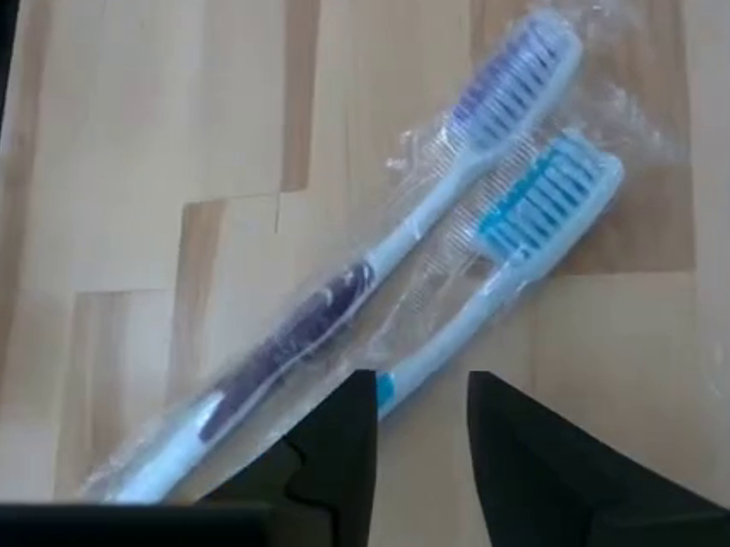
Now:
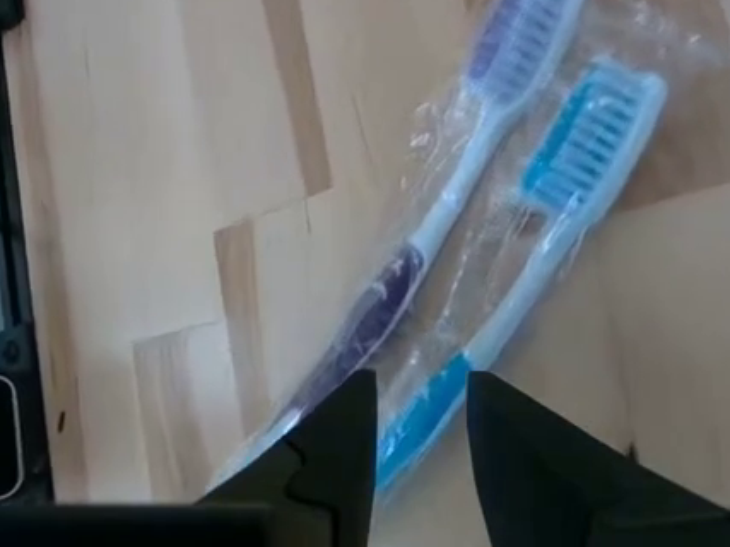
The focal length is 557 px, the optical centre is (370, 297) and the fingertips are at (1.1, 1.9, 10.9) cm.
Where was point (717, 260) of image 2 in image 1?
[636, 339]
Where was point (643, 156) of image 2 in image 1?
[593, 228]
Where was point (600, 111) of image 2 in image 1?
[561, 178]
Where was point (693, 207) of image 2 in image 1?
[626, 286]
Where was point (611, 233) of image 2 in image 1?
[548, 292]
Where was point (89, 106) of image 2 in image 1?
[94, 55]
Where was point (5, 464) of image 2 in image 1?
out of view
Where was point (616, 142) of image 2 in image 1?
[569, 210]
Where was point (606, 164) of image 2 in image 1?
[556, 228]
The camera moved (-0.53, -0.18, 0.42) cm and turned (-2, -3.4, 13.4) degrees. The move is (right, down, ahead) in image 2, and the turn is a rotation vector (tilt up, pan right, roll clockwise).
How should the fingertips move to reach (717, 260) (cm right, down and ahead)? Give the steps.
In image 1: (636, 339)
Lens distortion: small
Without the rotation = (636, 339) rotated by (2, 3.4, -13.4) degrees = (678, 252)
Disparity in x = 678 - 717 = -39 px
Pixels from centre = 678 - 370 = 308 px
Depth = (focal length · move right - pixels from centre · move ahead) / disparity = (557 · (-0.53) - 308 · 0.42) / (-39) = (-295.21 - 129.36) / (-39) = -424.57 / (-39) = 10.9 cm
Right of the camera = (x - centre x) · depth / focal length = (717 - 370) · 10.9 / 557 = 6.8 cm
Down from the camera = (y - centre y) · depth / focal length = (260 - 297) · 10.9 / 557 = -0.7 cm
Offset = (right, down, depth) - fingertips = (6.8, -0.7, 10.9) - (1.1, 1.9, 10.9) = (5.7, -2.6, 0.0) cm
Between the fingers? no
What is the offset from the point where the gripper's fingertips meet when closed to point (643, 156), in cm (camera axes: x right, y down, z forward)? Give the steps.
In image 1: (593, 228)
Lens distortion: small
Without the rotation = (593, 228) rotated by (2, 3.4, -13.4) degrees = (608, 151)
Disparity in x = 608 - 643 = -35 px
Pixels from centre = 608 - 370 = 238 px
Depth = (focal length · move right - pixels from centre · move ahead) / disparity = (557 · (-0.53) - 238 · 0.42) / (-35) = (-295.21 - 99.96) / (-35) = -395.17 / (-35) = 11.3 cm
Right of the camera = (x - centre x) · depth / focal length = (643 - 370) · 11.3 / 557 = 5.5 cm
Down from the camera = (y - centre y) · depth / focal length = (156 - 297) · 11.3 / 557 = -2.9 cm
Offset = (right, down, depth) - fingertips = (5.5, -2.9, 11.3) - (1.1, 1.9, 10.9) = (4.4, -4.8, 0.4) cm
Between the fingers? no
